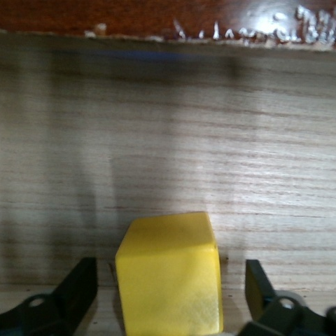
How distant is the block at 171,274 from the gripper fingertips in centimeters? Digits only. 3.5
